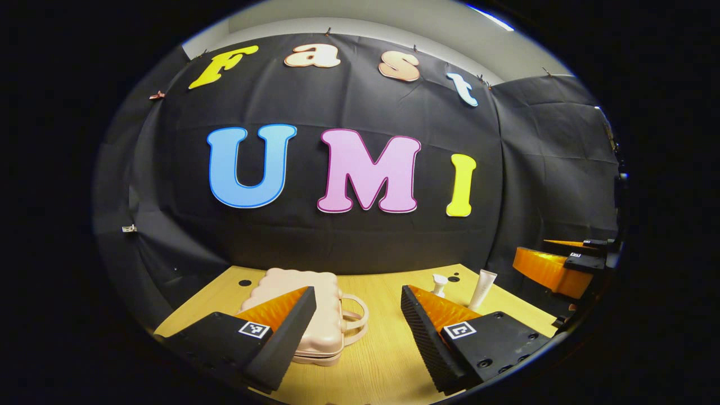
For this photo, is the black cloth wall near (349, 242) or the white tube near (483, 288) closer to the camera?

The white tube

For this photo, is the suitcase near (324, 316) or the point at (447, 170) closer to the camera?

The suitcase near (324, 316)

For this photo, is the small white pump bottle near (438, 284) or the point at (450, 314) closer to the camera?

The point at (450, 314)

For this photo, is the point at (307, 91) or the point at (465, 278) closer to the camera?

The point at (307, 91)

For this photo, is the point at (399, 271) or the point at (330, 77) closer to the camera?

The point at (330, 77)

is the point at (475, 182) closer than 40 centimetres to the camera

No

